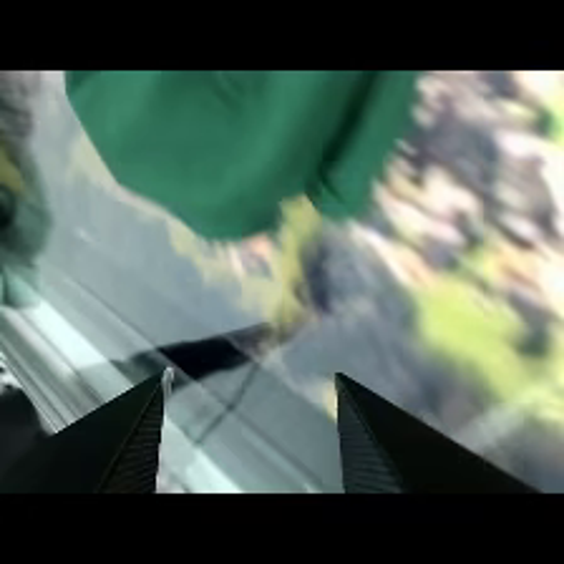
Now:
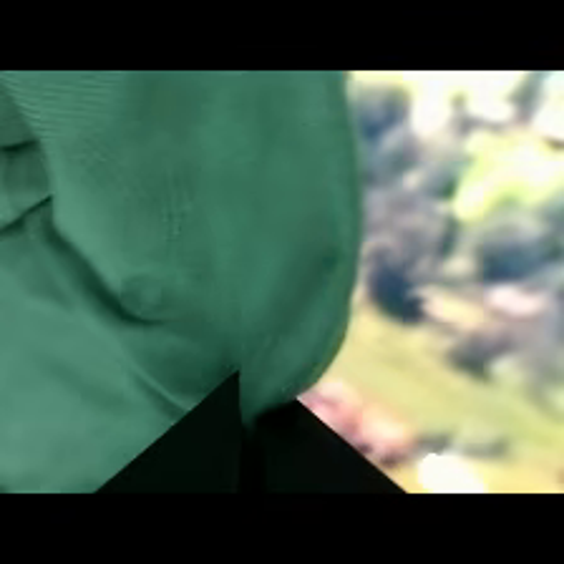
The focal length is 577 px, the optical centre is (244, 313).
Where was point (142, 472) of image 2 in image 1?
on the gripper
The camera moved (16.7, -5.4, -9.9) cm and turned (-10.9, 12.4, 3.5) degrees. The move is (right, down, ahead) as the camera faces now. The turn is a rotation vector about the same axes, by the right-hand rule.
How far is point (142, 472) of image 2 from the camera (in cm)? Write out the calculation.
Match in image 1: it moves with the camera, so can't triangulate
Estimated depth ≈ 10.9 cm
